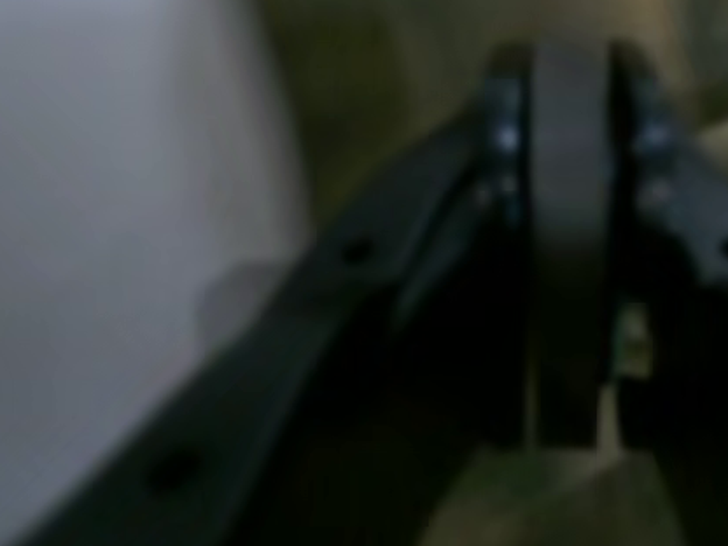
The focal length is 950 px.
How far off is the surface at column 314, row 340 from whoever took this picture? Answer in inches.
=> 3.1 in
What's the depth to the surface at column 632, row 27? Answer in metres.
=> 0.142 m
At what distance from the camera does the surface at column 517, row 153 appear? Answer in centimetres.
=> 10.0 cm
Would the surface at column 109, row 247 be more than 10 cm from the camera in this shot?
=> Yes
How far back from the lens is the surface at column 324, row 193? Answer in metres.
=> 0.169 m
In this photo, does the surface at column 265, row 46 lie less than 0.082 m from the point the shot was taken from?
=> No
